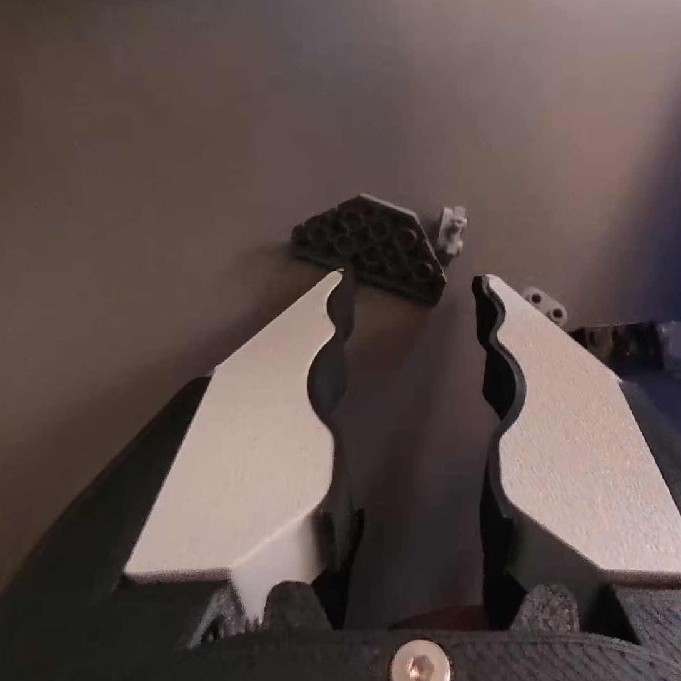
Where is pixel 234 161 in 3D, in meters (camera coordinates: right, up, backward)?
(-0.031, 0.056, -0.163)

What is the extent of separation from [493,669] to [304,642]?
0.02 metres

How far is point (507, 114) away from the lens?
0.550ft

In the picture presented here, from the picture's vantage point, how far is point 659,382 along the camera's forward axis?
14.9 centimetres

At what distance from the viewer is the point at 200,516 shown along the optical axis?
7.4 centimetres

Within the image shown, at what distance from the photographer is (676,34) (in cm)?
17.5

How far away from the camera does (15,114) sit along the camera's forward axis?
16.5 cm

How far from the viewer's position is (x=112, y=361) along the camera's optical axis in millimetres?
151

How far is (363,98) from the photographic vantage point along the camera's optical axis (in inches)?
6.61

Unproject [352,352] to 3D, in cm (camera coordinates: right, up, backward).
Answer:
(0.5, -0.3, -15.1)

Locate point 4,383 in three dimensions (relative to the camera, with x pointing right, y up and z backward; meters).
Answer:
(-0.086, -0.011, -0.150)

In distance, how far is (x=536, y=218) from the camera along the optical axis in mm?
160

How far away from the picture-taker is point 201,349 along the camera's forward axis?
15.2 centimetres
